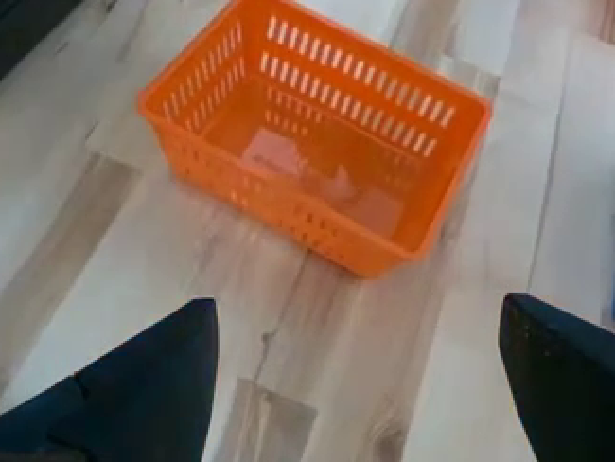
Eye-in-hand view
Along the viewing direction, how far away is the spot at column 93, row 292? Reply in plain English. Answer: The camera is 29.7 cm from the spot at column 93, row 292.
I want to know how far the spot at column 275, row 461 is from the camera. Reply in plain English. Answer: Close to 27.5 cm.
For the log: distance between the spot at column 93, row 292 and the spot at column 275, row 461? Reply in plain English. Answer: Roughly 11.7 cm.
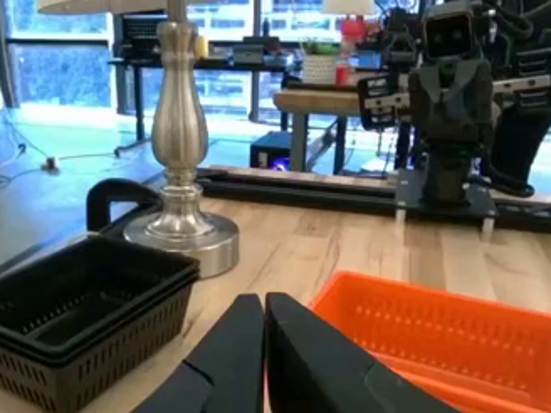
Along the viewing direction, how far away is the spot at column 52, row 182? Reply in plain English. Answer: The camera is 372.0 cm from the spot at column 52, row 182.
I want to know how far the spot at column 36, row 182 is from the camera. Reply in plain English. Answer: Close to 370.6 cm.
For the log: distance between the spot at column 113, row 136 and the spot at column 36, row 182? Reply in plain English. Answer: Roughly 120.3 cm.
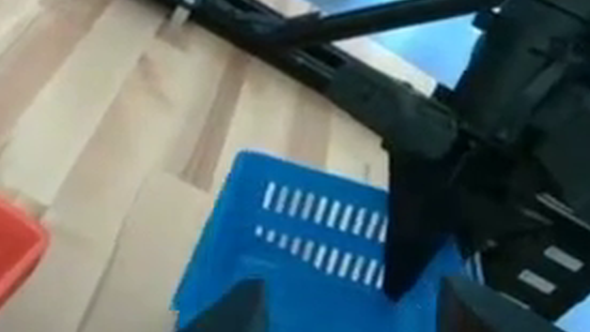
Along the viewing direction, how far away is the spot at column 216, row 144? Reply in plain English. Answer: The camera is 53.9 cm from the spot at column 216, row 144.
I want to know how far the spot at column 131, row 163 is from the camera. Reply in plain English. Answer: Close to 46.9 cm.
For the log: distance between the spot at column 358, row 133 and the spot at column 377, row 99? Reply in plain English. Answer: Roughly 38.1 cm.
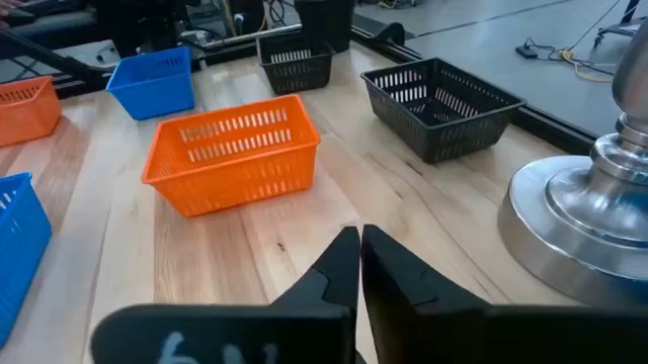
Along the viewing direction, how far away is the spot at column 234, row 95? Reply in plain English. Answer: The camera is 57.2 cm from the spot at column 234, row 95.
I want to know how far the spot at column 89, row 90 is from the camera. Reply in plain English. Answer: Close to 66.0 cm.
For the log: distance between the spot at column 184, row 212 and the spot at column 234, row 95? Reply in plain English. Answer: Roughly 32.2 cm.
